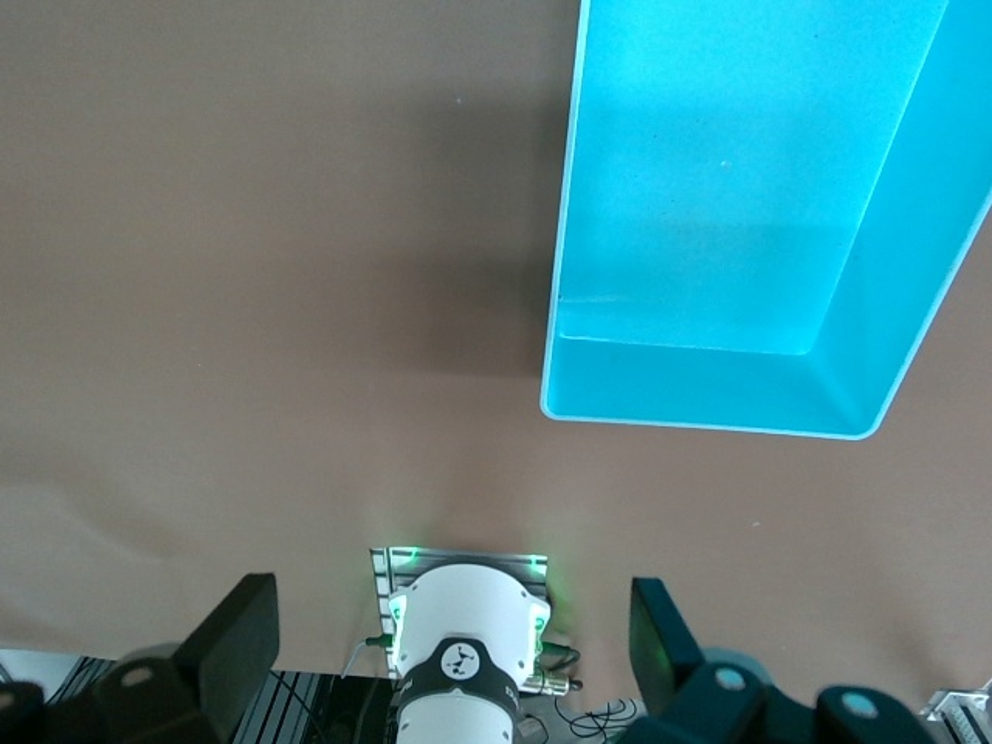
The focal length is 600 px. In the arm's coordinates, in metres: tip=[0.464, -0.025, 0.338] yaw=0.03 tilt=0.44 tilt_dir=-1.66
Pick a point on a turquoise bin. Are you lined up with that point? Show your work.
Turquoise bin: at (777, 192)
Spot straight below the gripper: (503, 219)
Offset right in the image: about 0.199 m
Offset up in the image: about 0.021 m
Image right, in the arm's axes = (cos(yaw), sin(yaw)) = (cos(0.03), sin(0.03)) = (1.000, 0.030)
Image up, in the arm's axes = (-sin(yaw), cos(yaw)) = (-0.030, 1.000)
Move = offset right * image right + offset up * image up = 0.199 * (1.000, 0.030) + 0.021 * (-0.030, 1.000) = (0.198, 0.027) m
New position = tip + move = (0.464, -0.025) + (0.198, 0.027) = (0.662, 0.002) m
Length of the move = sqrt(0.198^2 + 0.027^2) = 0.200 m
Lined up (within 0.02 m)? 0.200 >= 0.02, so no
